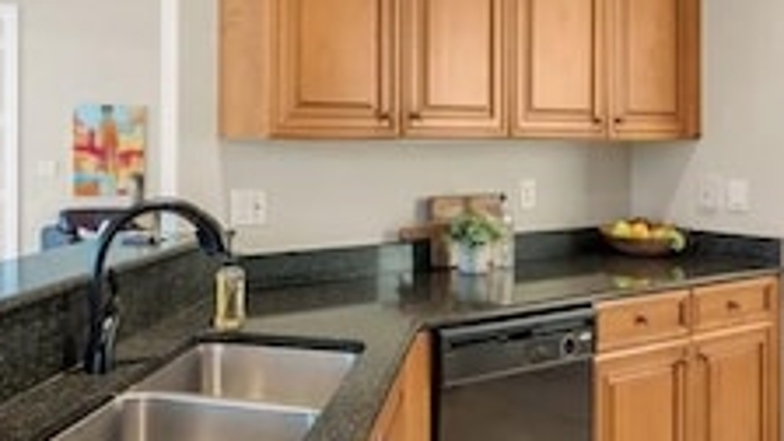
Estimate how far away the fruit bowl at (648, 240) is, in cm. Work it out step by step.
Opposite edges: (597, 228), (688, 241)
Physical size ≈ 36.1 cm
Size in pixels = sqrt((688 - 597)^2 + (241 - 228)^2) = 92 px
Focal length ≈ 840 px
Depth = focal length * physical size / size in pixels = 840 * 36.1 / 92 = 329.6 cm
